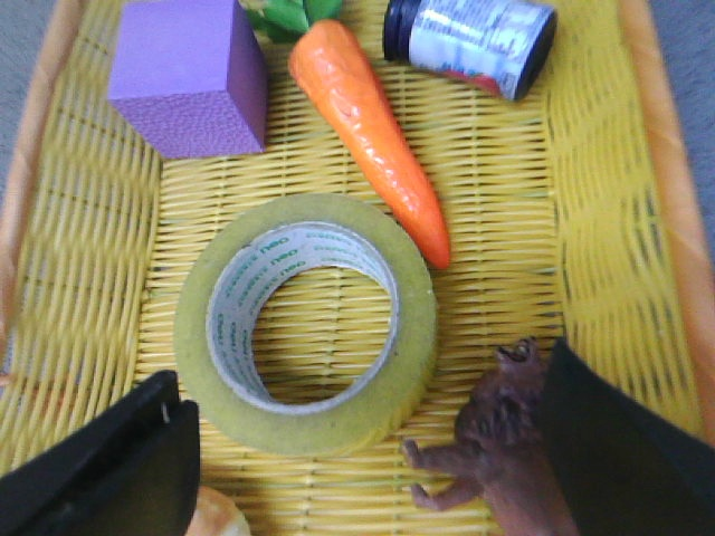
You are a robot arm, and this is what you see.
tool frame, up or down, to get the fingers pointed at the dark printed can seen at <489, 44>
up
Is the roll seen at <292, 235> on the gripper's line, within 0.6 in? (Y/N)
N
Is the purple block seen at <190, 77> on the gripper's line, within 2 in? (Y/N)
N
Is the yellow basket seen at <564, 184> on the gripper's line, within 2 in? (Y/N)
N
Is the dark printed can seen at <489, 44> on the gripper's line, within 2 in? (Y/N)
N
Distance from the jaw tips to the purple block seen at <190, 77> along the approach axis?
17 cm
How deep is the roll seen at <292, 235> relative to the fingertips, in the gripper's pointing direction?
14 cm
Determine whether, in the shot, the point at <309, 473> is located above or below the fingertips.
below
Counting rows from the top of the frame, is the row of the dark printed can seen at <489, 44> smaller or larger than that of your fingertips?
smaller
